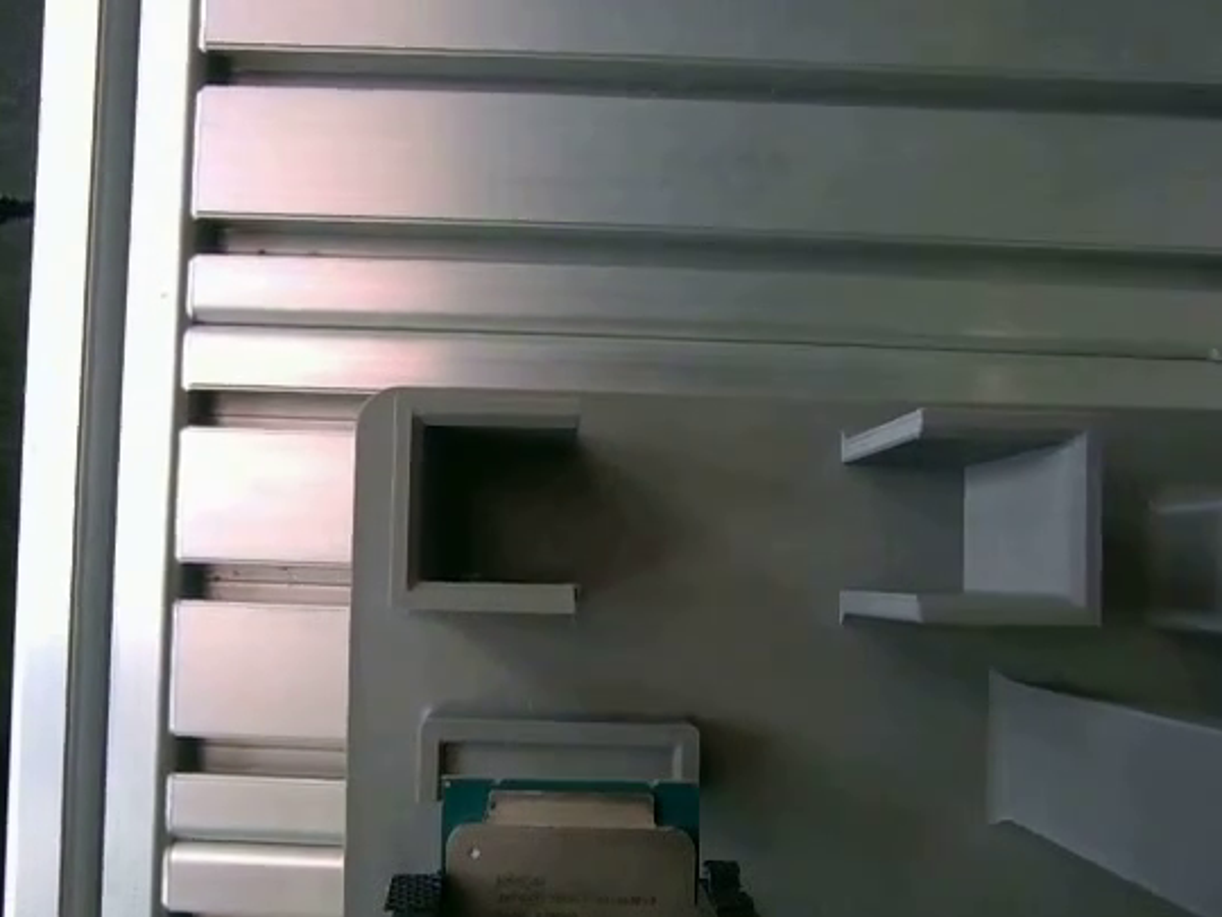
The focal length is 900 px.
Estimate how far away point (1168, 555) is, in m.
0.193
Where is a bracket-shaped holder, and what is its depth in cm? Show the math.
Location: (1023, 467)
Edges: (970, 623), (973, 410)
Span in the image = √((973 - 970)² + (623 - 410)²) = 213 px
Actual span ≈ 3.8 cm
Distance = focal length · actual span / span in the image = 900 · 3.8 / 213 = 16.1 cm
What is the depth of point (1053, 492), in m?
0.166
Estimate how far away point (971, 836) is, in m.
0.196
